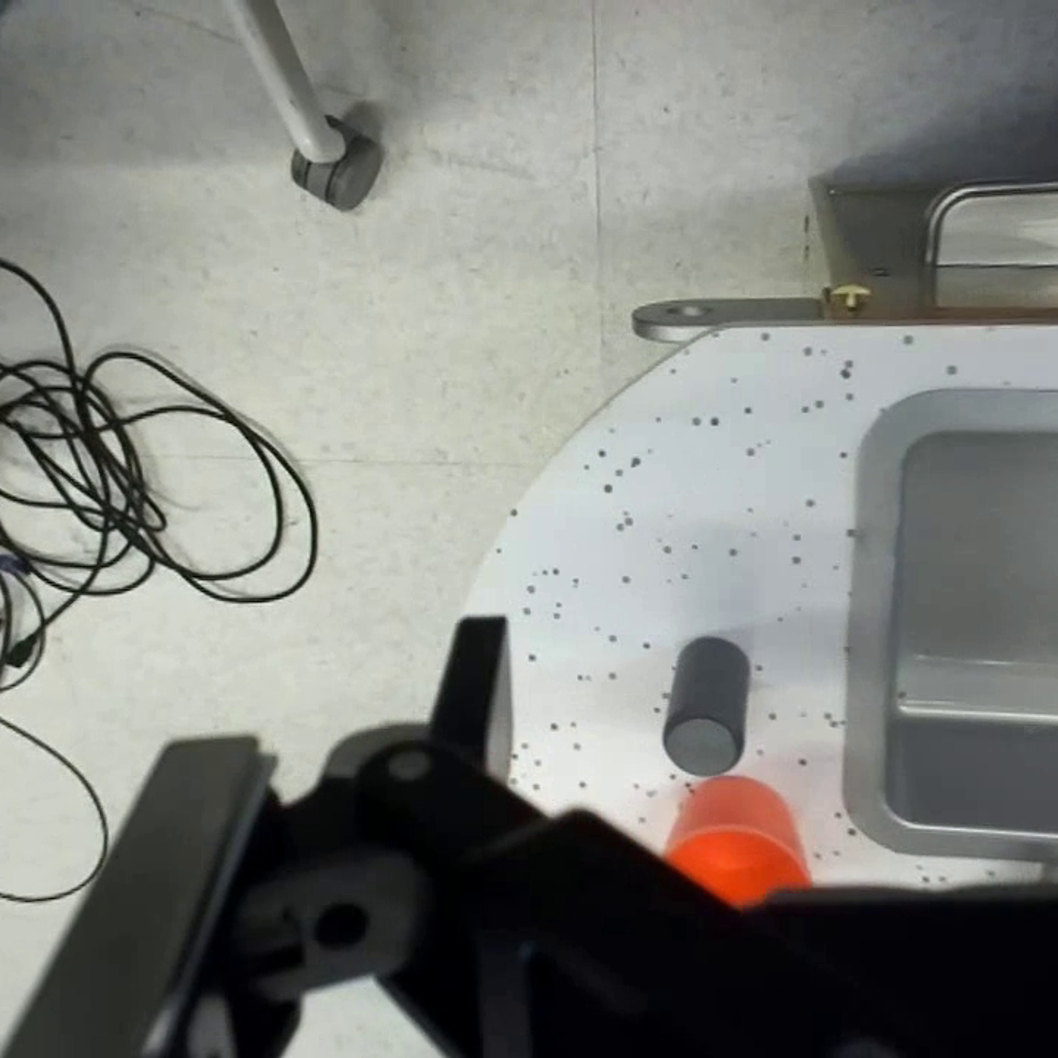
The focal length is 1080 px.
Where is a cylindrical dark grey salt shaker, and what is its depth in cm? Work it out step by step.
Location: (706, 717)
Edge pixels: (671, 699), (746, 713)
Size in pixels = sqrt((746 - 671)^2 + (713 - 699)^2) = 76 px
Physical size: about 2.5 cm
Distance = focal length * physical size / size in pixels = 1080 * 2.5 / 76 = 35.5 cm
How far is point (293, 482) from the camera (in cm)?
102.6
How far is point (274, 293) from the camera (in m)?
0.96
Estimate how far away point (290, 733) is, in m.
1.13
